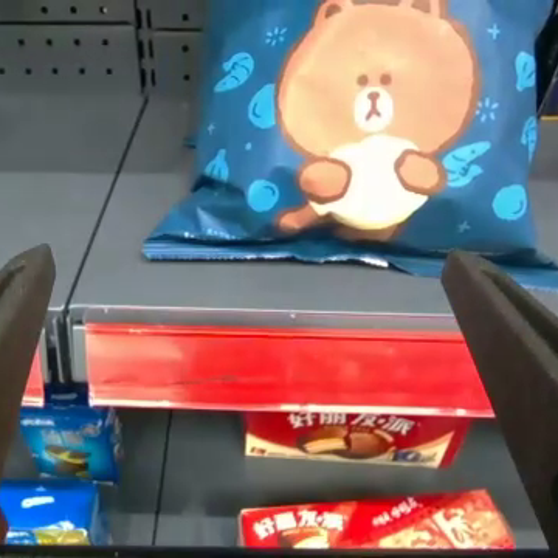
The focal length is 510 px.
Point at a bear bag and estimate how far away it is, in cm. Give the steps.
Location: (368, 130)
Opposite edges: (196, 144), (535, 144)
Span in the image = 535 - 196 = 339 px
True span ≈ 15.1 cm
Distance = focal length · true span / span in the image = 510 · 15.1 / 339 = 22.7 cm
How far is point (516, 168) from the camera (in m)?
0.216
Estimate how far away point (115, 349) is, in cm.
22.9
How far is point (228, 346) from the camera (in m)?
0.225
